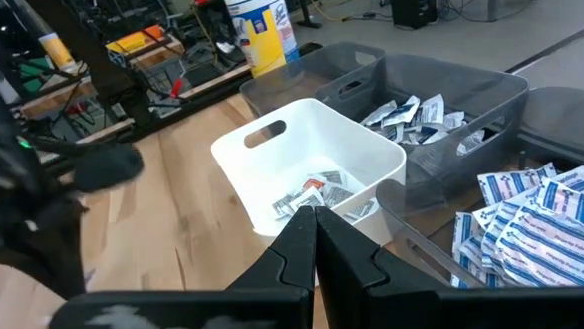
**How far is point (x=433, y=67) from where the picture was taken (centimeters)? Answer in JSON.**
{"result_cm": 38.5}

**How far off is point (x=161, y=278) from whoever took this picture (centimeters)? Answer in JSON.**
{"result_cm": 34.1}

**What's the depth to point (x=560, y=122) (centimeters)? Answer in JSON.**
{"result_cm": 27.6}

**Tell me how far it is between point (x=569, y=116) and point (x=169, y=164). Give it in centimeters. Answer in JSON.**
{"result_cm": 52.7}

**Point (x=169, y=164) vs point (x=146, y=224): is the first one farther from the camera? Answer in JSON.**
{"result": true}

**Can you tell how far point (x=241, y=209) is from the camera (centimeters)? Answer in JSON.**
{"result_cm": 39.7}

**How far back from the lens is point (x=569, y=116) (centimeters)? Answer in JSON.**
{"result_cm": 27.0}

